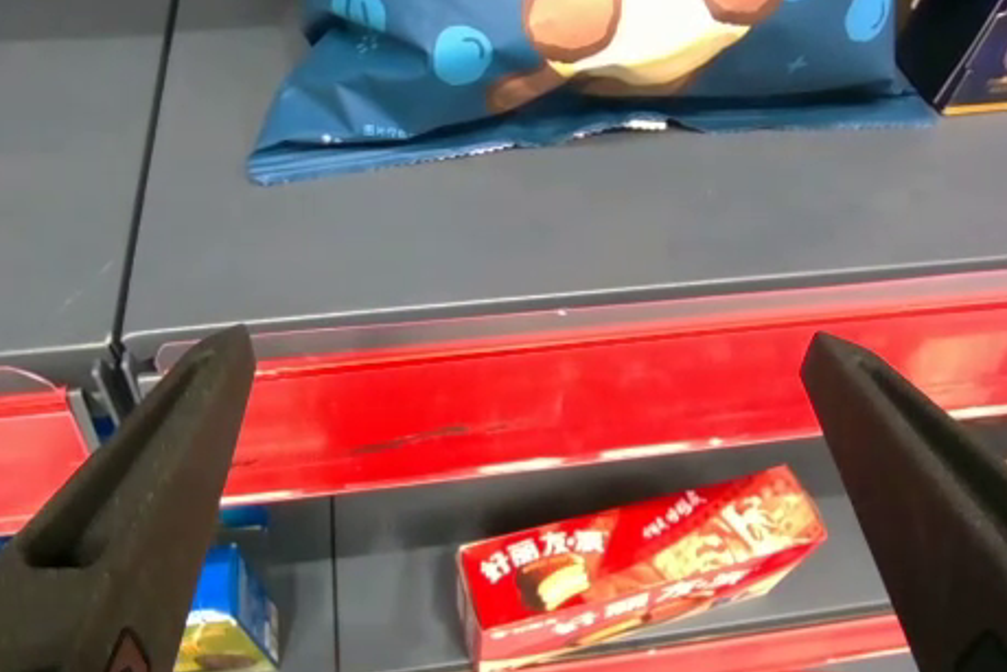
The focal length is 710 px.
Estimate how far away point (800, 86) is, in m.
0.209
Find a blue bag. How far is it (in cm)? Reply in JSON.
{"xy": [550, 44], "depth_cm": 17.7}
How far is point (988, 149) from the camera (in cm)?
22.0
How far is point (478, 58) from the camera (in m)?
0.179
